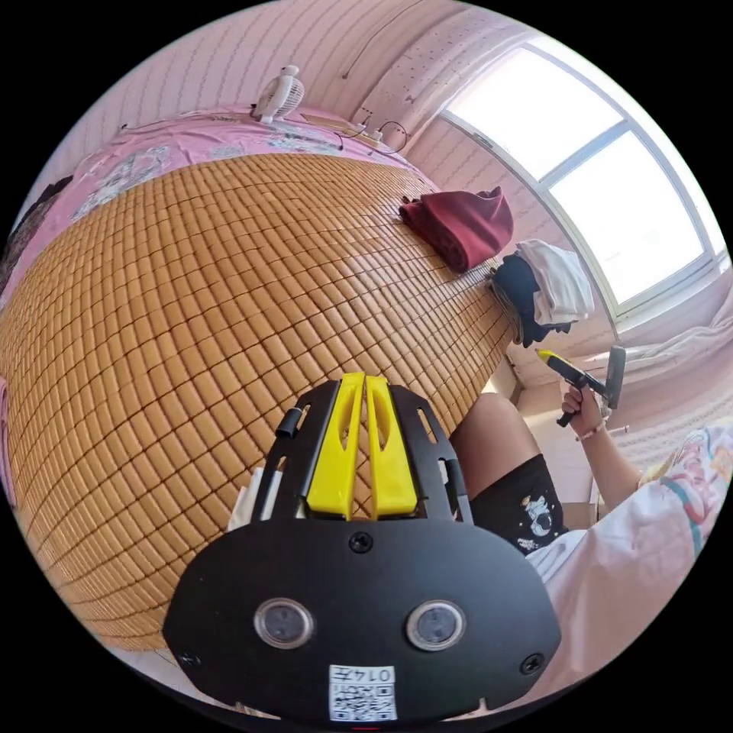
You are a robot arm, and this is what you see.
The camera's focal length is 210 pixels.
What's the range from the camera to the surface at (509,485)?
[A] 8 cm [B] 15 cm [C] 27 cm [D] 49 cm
[C] 27 cm
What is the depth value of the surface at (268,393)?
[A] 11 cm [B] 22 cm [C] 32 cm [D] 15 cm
[B] 22 cm
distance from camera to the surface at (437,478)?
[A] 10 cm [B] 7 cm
[B] 7 cm
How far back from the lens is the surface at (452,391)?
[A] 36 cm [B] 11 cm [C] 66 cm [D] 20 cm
[A] 36 cm
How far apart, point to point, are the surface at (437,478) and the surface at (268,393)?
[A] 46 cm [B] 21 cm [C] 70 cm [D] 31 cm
[B] 21 cm
